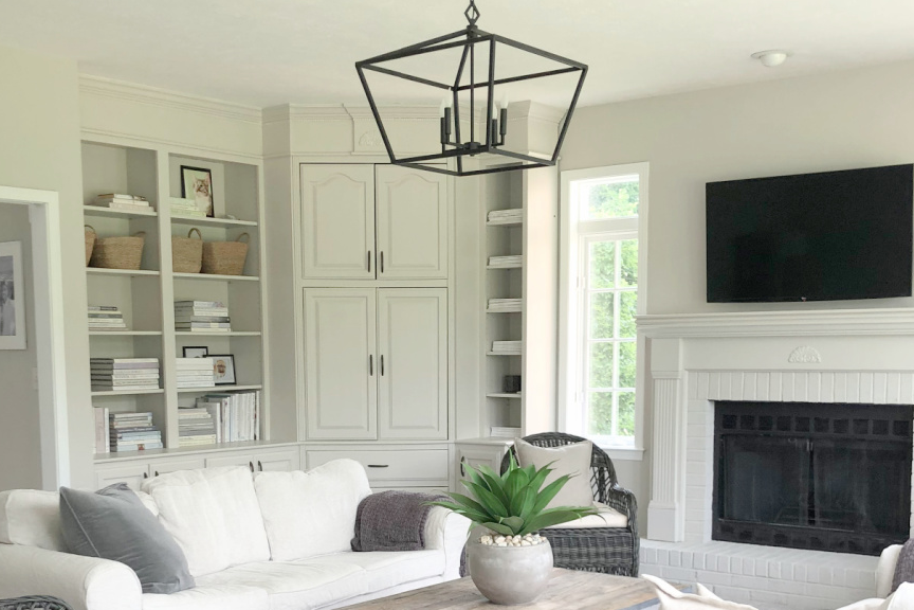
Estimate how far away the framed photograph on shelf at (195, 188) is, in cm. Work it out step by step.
Edges: (203, 167), (206, 216)
True size: about 28.8 cm
Size in the image = sqrt((206 - 203)^2 + (216 - 167)^2) = 49 px
Focal length: about 1140 px
Depth = focal length * true size / size in the image = 1140 * 28.8 / 49 = 670.0 cm
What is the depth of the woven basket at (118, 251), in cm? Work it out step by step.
Edges: (92, 251), (143, 251)
True size: about 27.1 cm
Size in the image = 143 - 92 = 51 px
Depth = focal length * true size / size in the image = 1140 * 27.1 / 51 = 605.8 cm
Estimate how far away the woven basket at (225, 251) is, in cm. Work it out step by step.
Edges: (202, 253), (247, 253)
True size: about 26.8 cm
Size in the image = 247 - 202 = 45 px
Depth = focal length * true size / size in the image = 1140 * 26.8 / 45 = 678.9 cm
